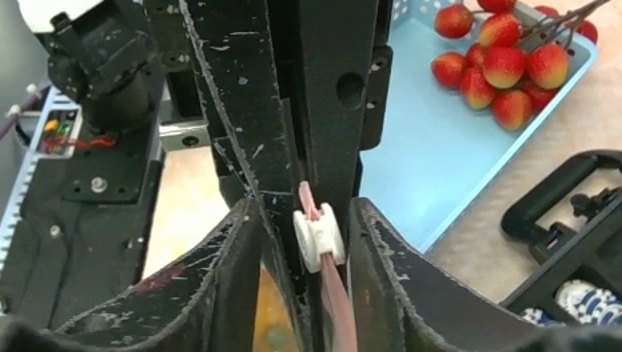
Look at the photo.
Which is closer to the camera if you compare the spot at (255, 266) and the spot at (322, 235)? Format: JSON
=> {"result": "spot at (255, 266)"}
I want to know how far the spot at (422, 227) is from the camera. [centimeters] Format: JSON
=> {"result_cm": 50.8}
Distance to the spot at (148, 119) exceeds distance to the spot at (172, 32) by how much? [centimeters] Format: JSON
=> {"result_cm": 40.6}
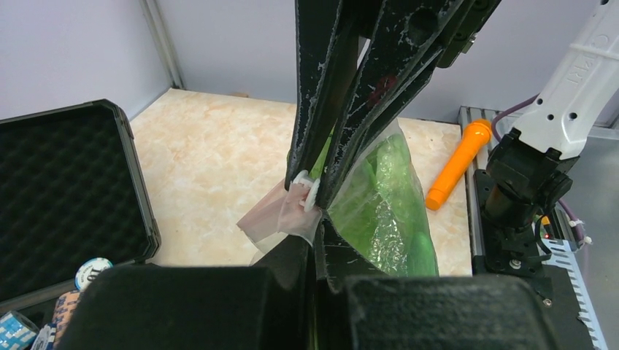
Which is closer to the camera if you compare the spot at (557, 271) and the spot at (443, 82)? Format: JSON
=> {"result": "spot at (557, 271)"}
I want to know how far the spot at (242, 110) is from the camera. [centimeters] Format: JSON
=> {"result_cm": 72.6}
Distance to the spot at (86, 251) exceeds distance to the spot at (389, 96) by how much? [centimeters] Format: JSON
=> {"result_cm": 28.6}
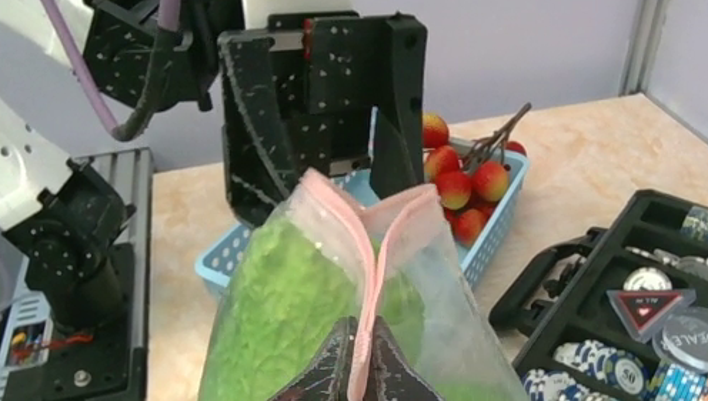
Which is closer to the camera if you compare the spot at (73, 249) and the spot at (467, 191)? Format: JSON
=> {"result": "spot at (73, 249)"}
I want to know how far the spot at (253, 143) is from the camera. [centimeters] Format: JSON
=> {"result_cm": 31.6}
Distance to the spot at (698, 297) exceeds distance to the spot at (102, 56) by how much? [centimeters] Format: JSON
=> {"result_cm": 11.1}
